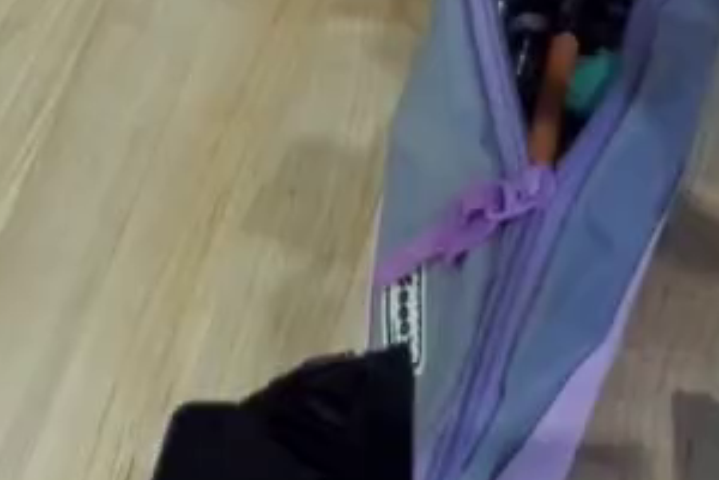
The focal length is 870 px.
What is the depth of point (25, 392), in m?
0.322
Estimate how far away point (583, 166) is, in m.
0.242
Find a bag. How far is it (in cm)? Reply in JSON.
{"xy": [514, 238], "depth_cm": 23.8}
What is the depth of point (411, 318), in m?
0.267
